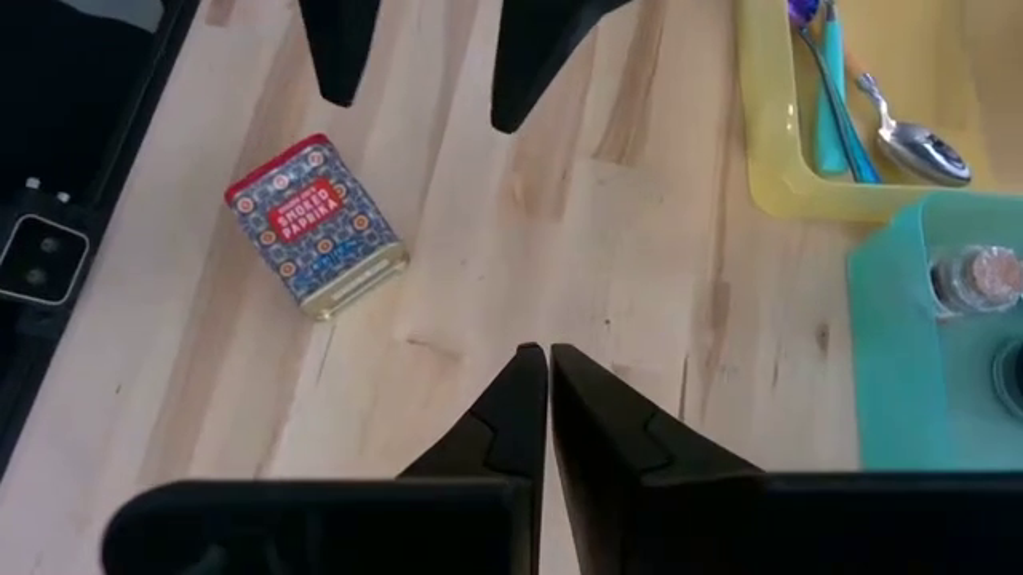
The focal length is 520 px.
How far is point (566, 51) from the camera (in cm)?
20.3
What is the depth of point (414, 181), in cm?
33.2
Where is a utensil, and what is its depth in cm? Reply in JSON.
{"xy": [918, 150], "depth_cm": 33.1}
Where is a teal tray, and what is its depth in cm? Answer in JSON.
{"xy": [939, 425], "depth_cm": 24.7}
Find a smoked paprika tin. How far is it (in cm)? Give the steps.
Location: (314, 224)
Edge pixels: (271, 161), (361, 293)
Size in pixels = √((361 - 271)² + (293 - 161)²) = 160 px
Real size ≈ 8.6 cm
Distance from the camera = focal length · real size / size in pixels = 520 · 8.6 / 160 = 27.9 cm
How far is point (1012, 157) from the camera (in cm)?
35.0
